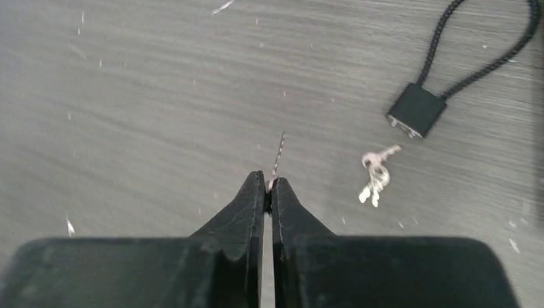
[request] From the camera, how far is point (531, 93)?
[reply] 24.0 cm
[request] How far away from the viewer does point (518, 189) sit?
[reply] 23.8 cm
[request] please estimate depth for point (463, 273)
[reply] 3.3 cm
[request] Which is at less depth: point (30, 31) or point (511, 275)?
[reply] point (511, 275)
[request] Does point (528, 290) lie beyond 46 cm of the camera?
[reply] no
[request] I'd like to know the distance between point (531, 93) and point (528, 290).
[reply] 14.1 cm
